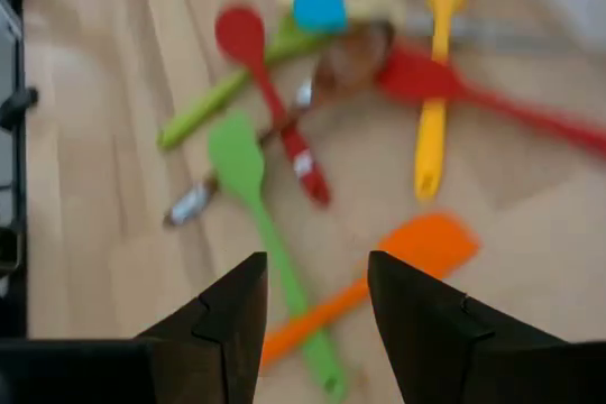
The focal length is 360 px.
- Facing the camera, which way do I nudge the green spatula at pixel [233, 152] so it gets nearer the orange spatula at pixel [433, 242], my left or right?
- Left
- Shifting my gaze from the green spatula at pixel [233, 152] to the orange spatula at pixel [433, 242] in this shot, do my eyes move right or left?
- Right
